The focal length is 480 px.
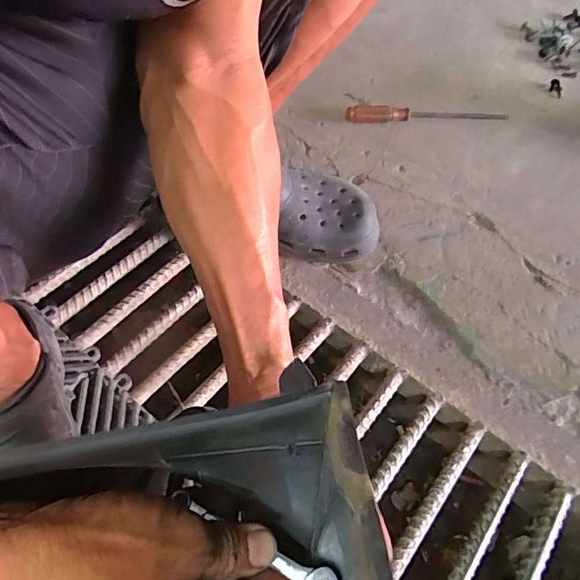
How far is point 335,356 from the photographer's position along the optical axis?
22.26 inches

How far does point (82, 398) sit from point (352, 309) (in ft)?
0.97

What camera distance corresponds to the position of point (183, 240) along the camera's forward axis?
334mm

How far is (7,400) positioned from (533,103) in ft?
2.57

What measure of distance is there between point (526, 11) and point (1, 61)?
3.234 ft

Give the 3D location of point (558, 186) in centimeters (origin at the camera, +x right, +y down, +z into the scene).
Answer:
(35.1, -13.5, 63.5)

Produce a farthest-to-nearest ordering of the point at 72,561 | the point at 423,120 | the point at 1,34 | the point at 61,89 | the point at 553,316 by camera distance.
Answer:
the point at 423,120
the point at 553,316
the point at 61,89
the point at 1,34
the point at 72,561

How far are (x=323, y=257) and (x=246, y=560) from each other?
37.8 cm

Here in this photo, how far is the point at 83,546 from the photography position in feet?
0.52

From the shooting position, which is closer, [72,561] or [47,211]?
[72,561]

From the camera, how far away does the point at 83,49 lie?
291mm

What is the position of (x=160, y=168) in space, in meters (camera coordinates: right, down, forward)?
(-0.089, -0.083, 0.328)

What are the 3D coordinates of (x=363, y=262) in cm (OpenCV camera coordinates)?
(8.9, -3.3, 58.3)

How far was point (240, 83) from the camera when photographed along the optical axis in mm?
314

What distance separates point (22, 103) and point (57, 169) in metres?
0.05

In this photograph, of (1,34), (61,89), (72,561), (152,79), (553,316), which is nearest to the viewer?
(72,561)

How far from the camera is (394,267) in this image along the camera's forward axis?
1.893ft

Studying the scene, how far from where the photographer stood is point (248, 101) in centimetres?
31.5

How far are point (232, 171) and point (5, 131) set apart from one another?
129 mm

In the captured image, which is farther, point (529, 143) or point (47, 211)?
point (529, 143)

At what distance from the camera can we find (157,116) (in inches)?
12.72

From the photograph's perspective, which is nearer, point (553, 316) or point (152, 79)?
point (152, 79)

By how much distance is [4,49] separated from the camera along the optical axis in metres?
0.24
